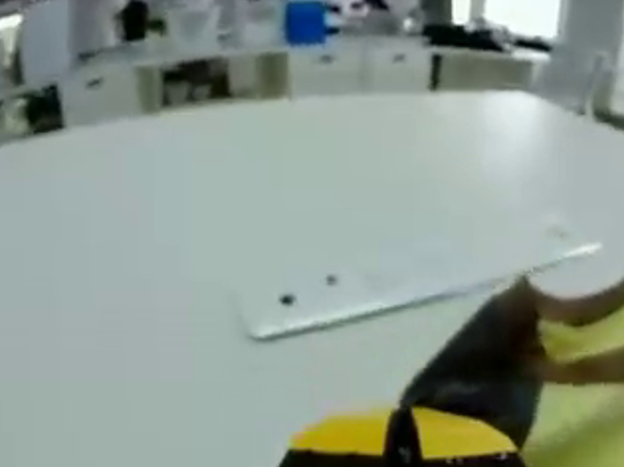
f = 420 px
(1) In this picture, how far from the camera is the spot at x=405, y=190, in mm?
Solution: From the lens, the spot at x=405, y=190 is about 394 mm away.
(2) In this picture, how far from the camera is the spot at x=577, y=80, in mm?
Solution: From the lens, the spot at x=577, y=80 is about 1951 mm away.
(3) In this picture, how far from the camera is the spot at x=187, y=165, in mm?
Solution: From the lens, the spot at x=187, y=165 is about 476 mm away.
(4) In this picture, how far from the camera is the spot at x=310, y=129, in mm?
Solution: From the lens, the spot at x=310, y=129 is about 586 mm away.
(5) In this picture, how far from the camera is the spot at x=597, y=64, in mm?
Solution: From the lens, the spot at x=597, y=64 is about 1871 mm away.
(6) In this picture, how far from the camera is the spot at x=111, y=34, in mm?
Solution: From the lens, the spot at x=111, y=34 is about 3464 mm away.
